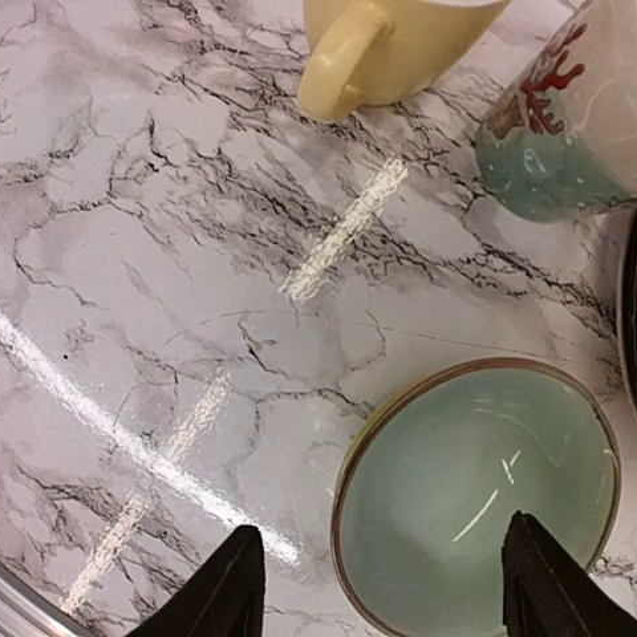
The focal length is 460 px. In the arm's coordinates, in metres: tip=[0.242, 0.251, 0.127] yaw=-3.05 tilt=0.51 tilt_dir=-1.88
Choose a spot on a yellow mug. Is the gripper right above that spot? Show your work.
Yellow mug: at (393, 43)
Going straight down, the gripper lands at: (322, 429)
Offset right in the picture ~ 0.016 m
Offset up in the picture ~ 0.146 m
Picture right, in the arm's axes = (cos(yaw), sin(yaw)) = (cos(-3.05), sin(-3.05)) = (-0.996, -0.091)
Picture up, in the arm's axes = (-sin(yaw), cos(yaw)) = (0.091, -0.996)
Move = offset right * picture right + offset up * picture up = 0.016 * (-0.996, -0.091) + 0.146 * (0.091, -0.996) = (-0.003, -0.147) m
New position = tip + move = (0.242, 0.251) + (-0.003, -0.147) = (0.239, 0.104) m
Length of the move = sqrt((-0.003)**2 + (-0.147)**2) = 0.147 m
Lined up (within 0.02 m)? 0.147 >= 0.02, so no
